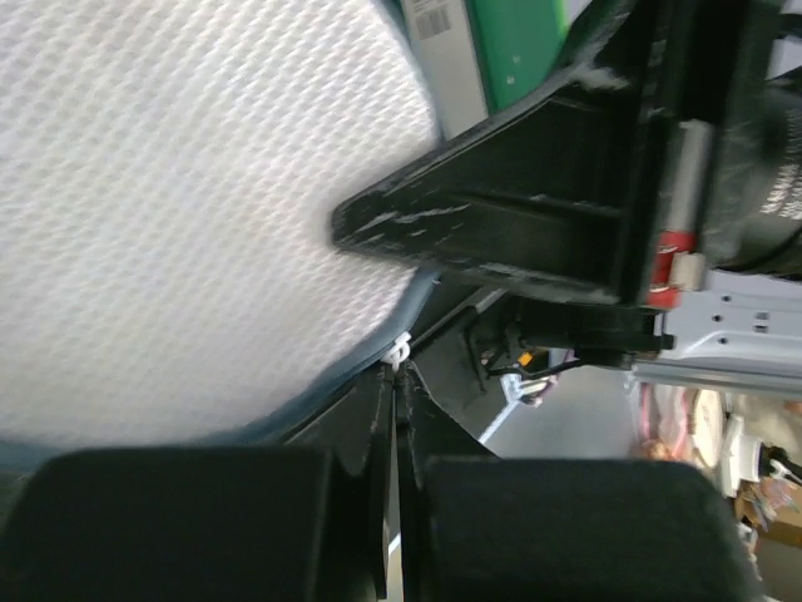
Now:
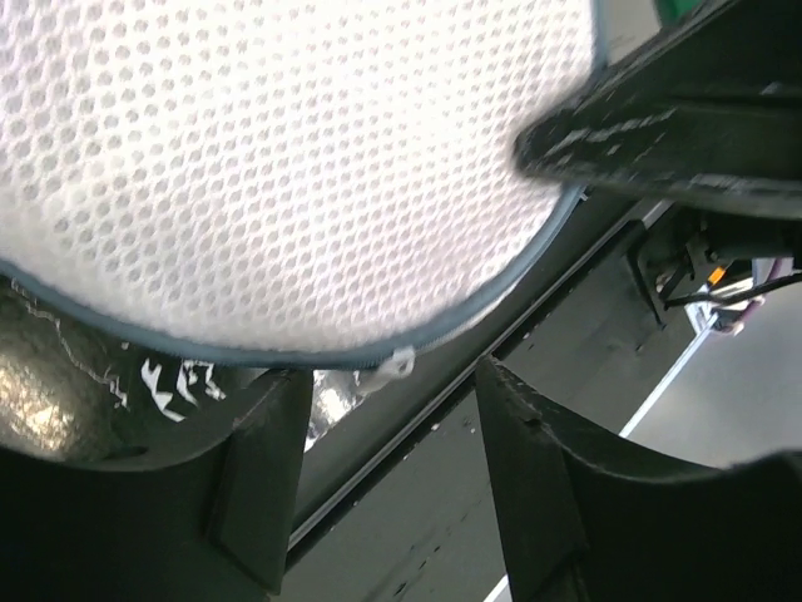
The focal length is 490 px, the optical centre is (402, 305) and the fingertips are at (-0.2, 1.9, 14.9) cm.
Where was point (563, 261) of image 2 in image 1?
[415, 329]
